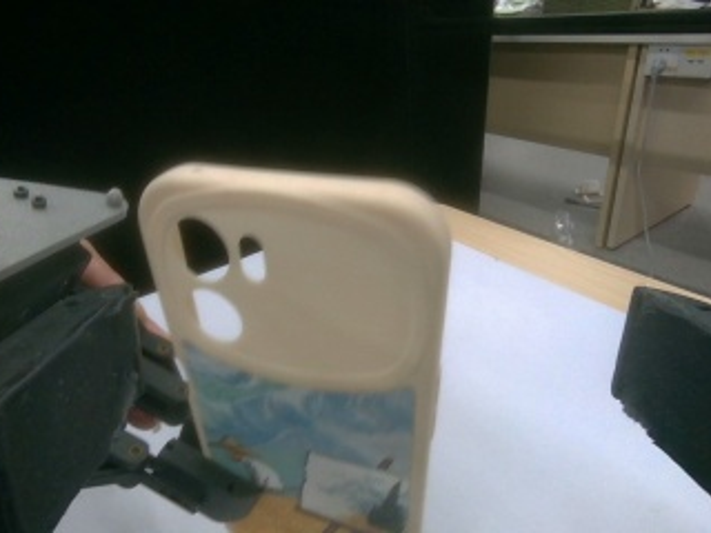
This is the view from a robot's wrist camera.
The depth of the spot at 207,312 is 45.1 cm.
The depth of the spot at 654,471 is 27.8 cm.
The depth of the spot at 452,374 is 35.8 cm.
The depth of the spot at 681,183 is 184.9 cm.
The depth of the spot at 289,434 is 14.7 cm.
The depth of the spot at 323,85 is 130.3 cm.
